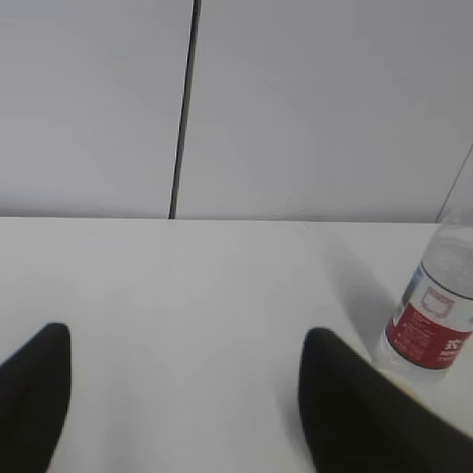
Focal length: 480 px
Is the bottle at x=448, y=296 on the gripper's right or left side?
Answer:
right
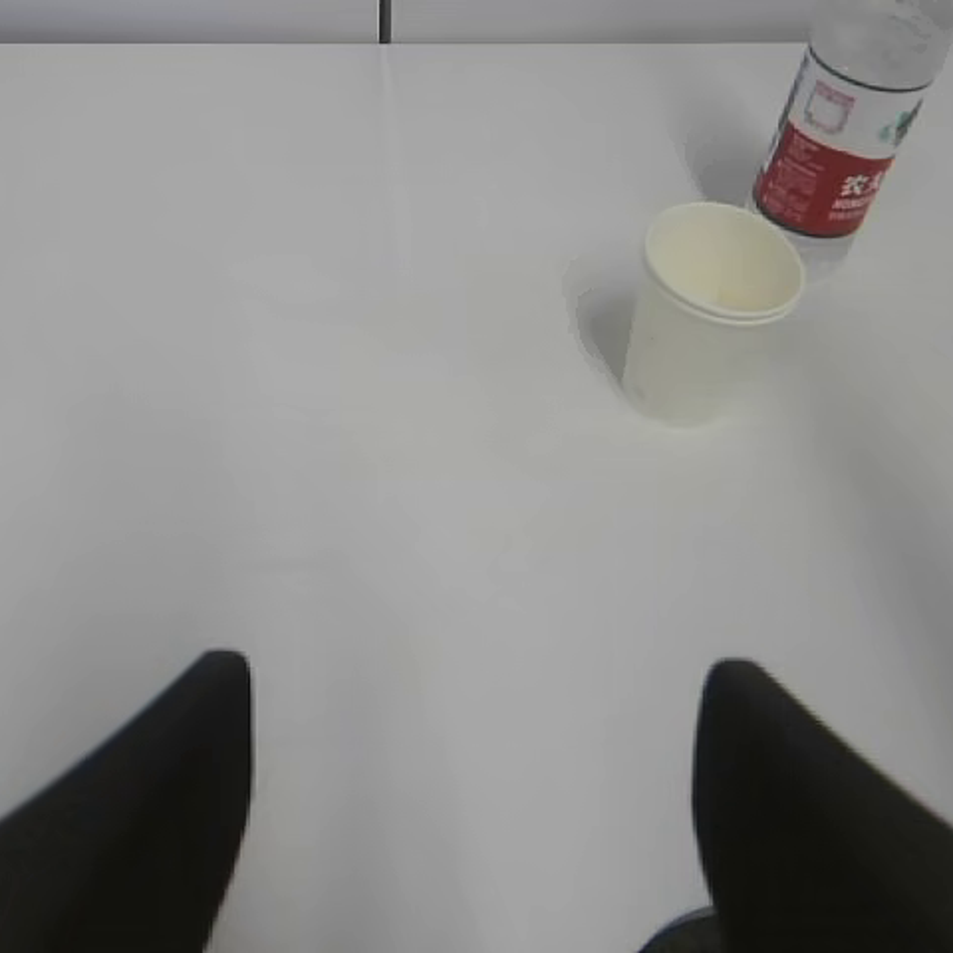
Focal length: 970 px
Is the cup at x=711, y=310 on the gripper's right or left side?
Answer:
right
